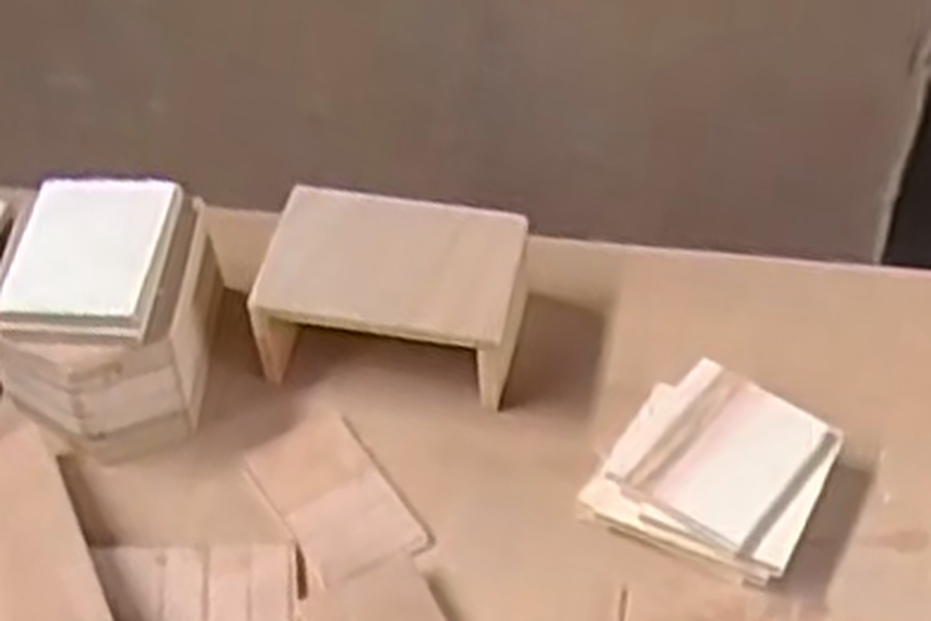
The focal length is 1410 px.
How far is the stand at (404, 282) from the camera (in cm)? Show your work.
Endpoints: (253, 280), (523, 315)
Actual span ≈ 14.8 cm
Span in the image = √((523 − 253)² + (315 − 280)²) = 272 px
Depth = focal length × actual span ÷ span in the image = 1410 × 14.8 ÷ 272 = 76.7 cm
